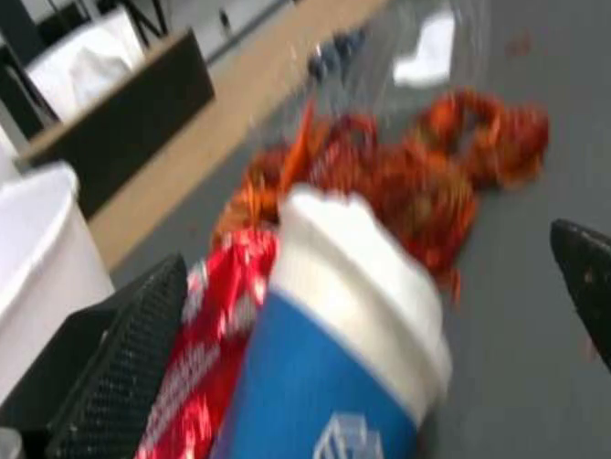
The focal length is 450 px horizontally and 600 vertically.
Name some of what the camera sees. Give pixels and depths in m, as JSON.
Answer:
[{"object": "cup", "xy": [339, 375], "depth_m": 0.143}]

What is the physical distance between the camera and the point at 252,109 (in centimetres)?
52.3

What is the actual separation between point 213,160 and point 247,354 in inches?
13.02

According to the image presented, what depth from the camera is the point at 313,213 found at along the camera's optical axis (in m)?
0.157

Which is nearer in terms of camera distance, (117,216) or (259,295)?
(259,295)

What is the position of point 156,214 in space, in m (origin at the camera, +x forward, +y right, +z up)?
(0.444, -0.146, 0.011)

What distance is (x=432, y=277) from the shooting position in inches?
9.12

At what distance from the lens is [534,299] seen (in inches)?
7.97

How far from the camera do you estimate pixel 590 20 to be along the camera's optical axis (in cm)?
33.4

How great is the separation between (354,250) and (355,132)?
0.188m

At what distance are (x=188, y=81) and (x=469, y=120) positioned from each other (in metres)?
0.395

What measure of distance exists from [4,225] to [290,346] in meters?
0.289

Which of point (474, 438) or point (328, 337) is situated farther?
point (474, 438)

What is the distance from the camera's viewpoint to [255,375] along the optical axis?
15.4 cm

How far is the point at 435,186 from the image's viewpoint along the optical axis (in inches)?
9.58

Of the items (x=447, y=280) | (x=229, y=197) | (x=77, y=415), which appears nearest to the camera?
(x=77, y=415)

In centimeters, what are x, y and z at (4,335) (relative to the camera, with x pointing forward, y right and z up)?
(20.9, -13.8, -3.6)

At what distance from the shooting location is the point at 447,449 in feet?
0.583
